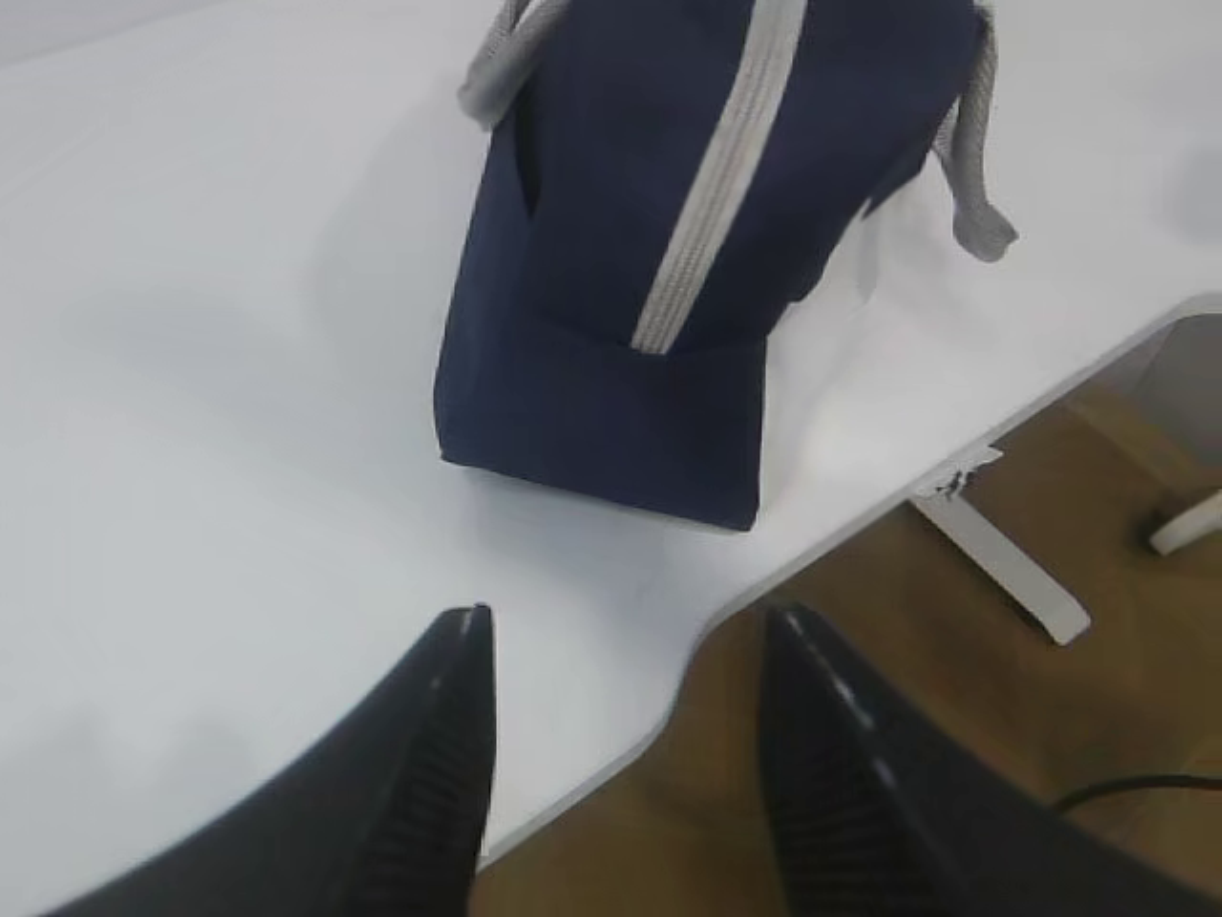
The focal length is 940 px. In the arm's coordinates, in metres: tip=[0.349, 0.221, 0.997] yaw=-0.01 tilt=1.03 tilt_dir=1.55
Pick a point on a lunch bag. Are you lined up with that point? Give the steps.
Lunch bag: at (631, 287)
Going straight down, the gripper lands: below the image
Error right in the image ≈ 0.005 m
Error up in the image ≈ 0.181 m
Image right, in the arm's axes = (cos(yaw), sin(yaw)) = (cos(-0.01), sin(-0.01)) = (1.000, -0.010)
Image up, in the arm's axes = (-sin(yaw), cos(yaw)) = (0.010, 1.000)
Move = error right × image right + error up × image up = 0.005 × (1.000, -0.010) + 0.181 × (0.010, 1.000) = (0.007, 0.181) m
New position = tip + move = (0.349, 0.221) + (0.007, 0.181) = (0.356, 0.402) m
Distance to move = √(0.007² + 0.181²) = 0.181 m
Lined up (within 0.02 m)? 0.181 ≥ 0.02, so no
